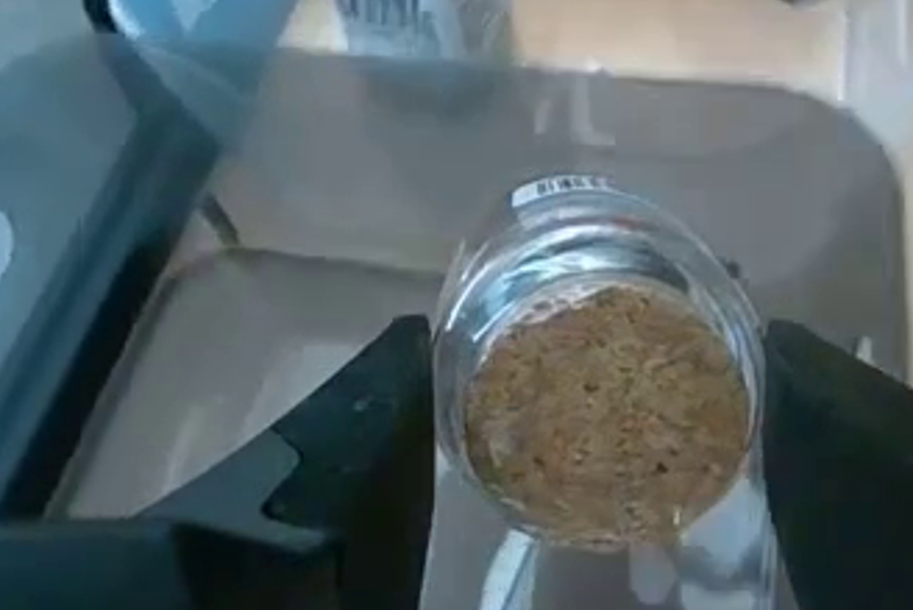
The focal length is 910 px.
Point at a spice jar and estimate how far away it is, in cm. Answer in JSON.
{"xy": [597, 341], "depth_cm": 9.5}
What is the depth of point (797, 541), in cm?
9.0
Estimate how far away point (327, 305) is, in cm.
25.6
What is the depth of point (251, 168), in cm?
25.4
